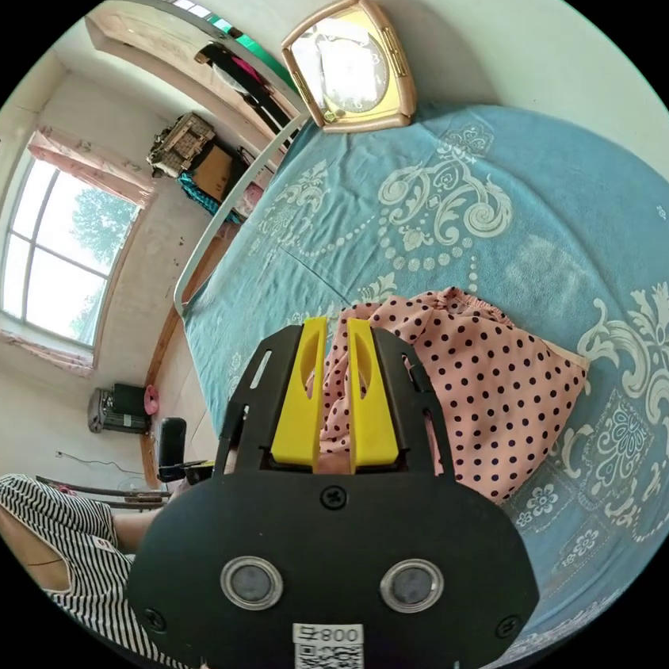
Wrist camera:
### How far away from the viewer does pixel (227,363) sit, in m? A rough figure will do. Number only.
0.58

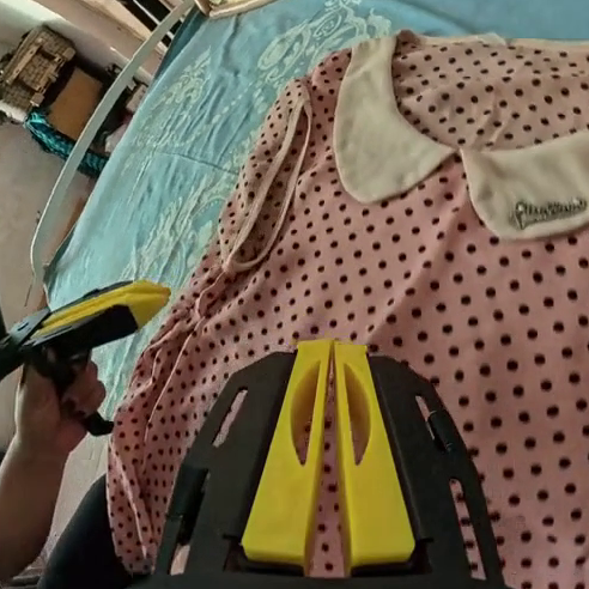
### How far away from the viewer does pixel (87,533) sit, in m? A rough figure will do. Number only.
0.39

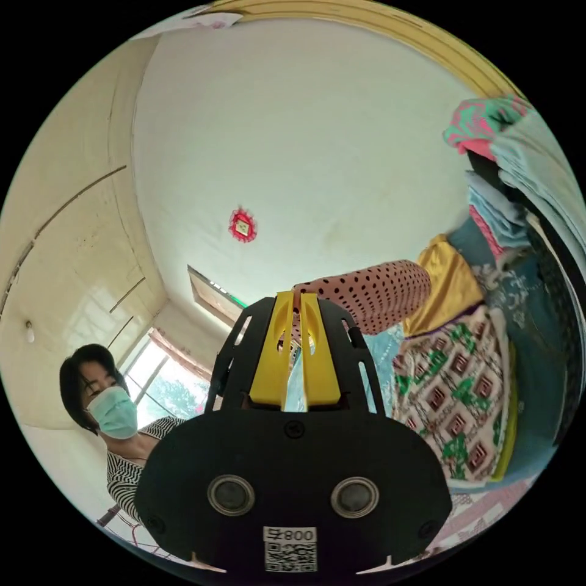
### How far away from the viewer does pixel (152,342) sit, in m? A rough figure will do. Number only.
3.58

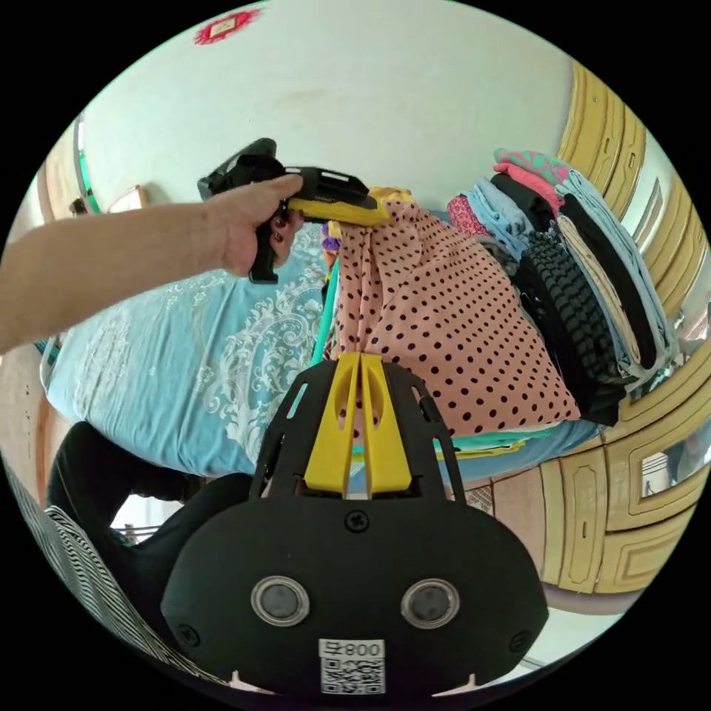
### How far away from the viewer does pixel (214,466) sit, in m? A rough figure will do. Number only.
0.33

